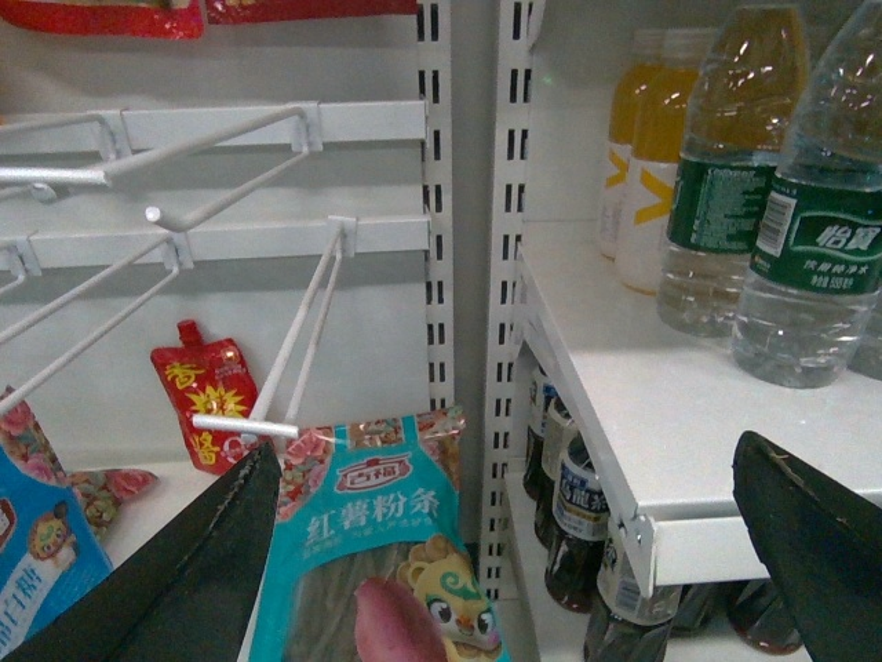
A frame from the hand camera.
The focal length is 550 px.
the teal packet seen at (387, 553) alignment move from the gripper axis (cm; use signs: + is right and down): [-6.5, 30.9]
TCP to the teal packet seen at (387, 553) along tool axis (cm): 23.0
